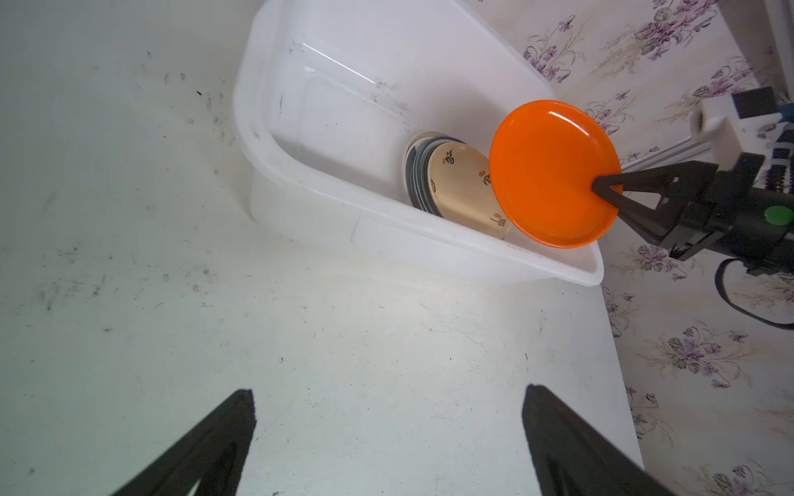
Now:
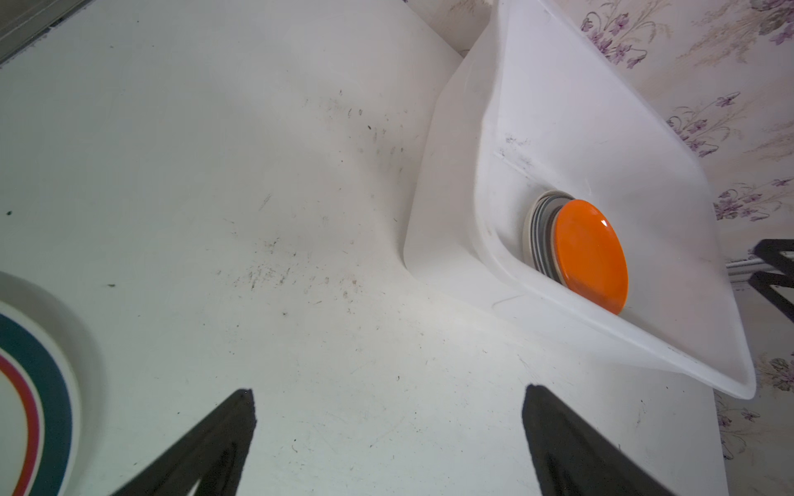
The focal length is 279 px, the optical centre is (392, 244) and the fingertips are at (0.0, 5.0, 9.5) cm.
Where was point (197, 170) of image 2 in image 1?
out of view
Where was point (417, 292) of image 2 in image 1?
[292, 265]
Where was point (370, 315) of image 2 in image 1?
[234, 303]
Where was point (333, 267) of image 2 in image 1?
[173, 261]
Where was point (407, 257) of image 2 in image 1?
[268, 229]
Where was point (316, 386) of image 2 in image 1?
[172, 398]
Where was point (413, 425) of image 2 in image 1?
[307, 401]
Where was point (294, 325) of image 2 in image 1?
[125, 339]
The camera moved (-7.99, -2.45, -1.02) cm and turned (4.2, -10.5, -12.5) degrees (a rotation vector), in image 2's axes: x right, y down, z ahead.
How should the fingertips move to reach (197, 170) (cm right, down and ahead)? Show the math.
Match in image 1: out of view, so can't triangulate
Estimated depth: about 23.4 cm
Right of the camera: about -16.4 cm
Down from the camera: about -5.8 cm
Offset = (right, down, depth) - fingertips = (-16.4, -5.8, 23.4) - (0.0, 5.0, 9.5) = (-16.4, -10.8, 13.9) cm
Between the fingers? no
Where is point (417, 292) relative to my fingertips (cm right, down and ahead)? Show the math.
Match in image 1: (292, 265)
Lens distortion: small
Corrected for the turn = (292, 265) rotated by (-4.2, 10.5, 12.5) degrees = (342, 268)
Parallax in x = 342 - 417 = -75 px
Pixels from centre = 342 - 392 = -50 px
Depth = (focal length * move right - pixels from centre * move ahead) / parallax = (279 * (-7.99) - (-50) * (-1.02)) / (-75) = (-2229.21 - 51) / (-75) = -2280.21 / (-75) = 30.4 cm
Right of the camera: about 2.7 cm
Down from the camera: about 4.8 cm
Offset = (right, down, depth) - fingertips = (2.7, 4.8, 30.4) - (0.0, 5.0, 9.5) = (2.7, -0.2, 20.9) cm
Between the fingers? no
